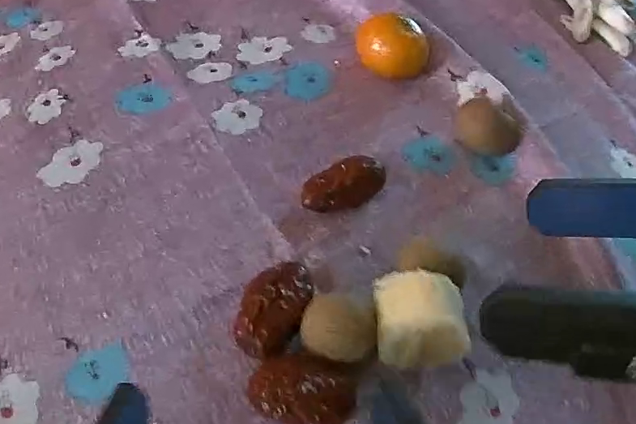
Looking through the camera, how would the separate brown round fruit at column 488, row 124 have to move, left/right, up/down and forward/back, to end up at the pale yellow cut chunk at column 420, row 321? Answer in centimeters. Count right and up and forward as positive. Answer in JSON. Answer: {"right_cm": -5.1, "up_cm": -7.1, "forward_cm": -5.7}
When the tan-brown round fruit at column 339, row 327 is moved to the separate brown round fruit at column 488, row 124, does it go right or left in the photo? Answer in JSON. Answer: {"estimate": "right"}
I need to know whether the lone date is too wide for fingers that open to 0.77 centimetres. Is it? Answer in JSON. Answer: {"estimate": true}
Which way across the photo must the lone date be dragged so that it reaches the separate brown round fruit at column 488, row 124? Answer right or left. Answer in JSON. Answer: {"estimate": "right"}
